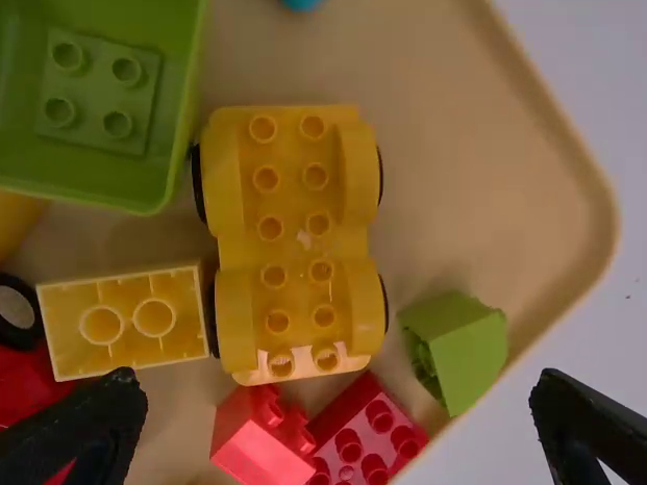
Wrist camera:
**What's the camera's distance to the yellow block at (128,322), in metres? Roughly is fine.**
approximately 0.14 metres

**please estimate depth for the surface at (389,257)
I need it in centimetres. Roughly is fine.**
approximately 17 centimetres

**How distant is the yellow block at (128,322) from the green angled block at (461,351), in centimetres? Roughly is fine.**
approximately 12 centimetres

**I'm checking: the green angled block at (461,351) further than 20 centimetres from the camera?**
no

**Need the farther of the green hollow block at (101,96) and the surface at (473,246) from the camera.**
the surface at (473,246)

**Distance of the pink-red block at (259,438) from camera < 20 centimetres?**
yes

